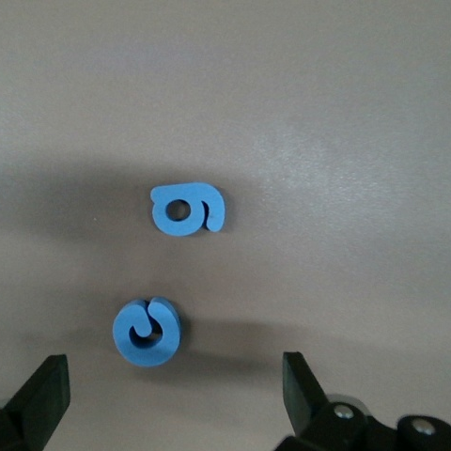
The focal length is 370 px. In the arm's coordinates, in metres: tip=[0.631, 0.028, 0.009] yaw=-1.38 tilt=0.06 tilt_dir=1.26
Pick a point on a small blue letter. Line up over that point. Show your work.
Small blue letter: at (205, 202)
Going straight down, the gripper lands at: (177, 352)
Error right in the image ~ 0.014 m
Error up in the image ~ 0.071 m
Image right, in the arm's axes = (cos(yaw), sin(yaw)) = (cos(-1.38), sin(-1.38)) = (0.190, -0.982)
Image up, in the arm's axes = (-sin(yaw), cos(yaw)) = (0.982, 0.190)
Move = error right * image right + error up * image up = 0.014 * (0.190, -0.982) + 0.071 * (0.982, 0.190) = (0.072, 0.000) m
Goal = tip + move = (0.631, 0.028) + (0.072, 0.000) = (0.703, 0.028) m
Distance to move = sqrt(0.072**2 + 0.000**2) = 0.072 m
Lined up already (within 0.02 m)? 0.072 >= 0.02, so no
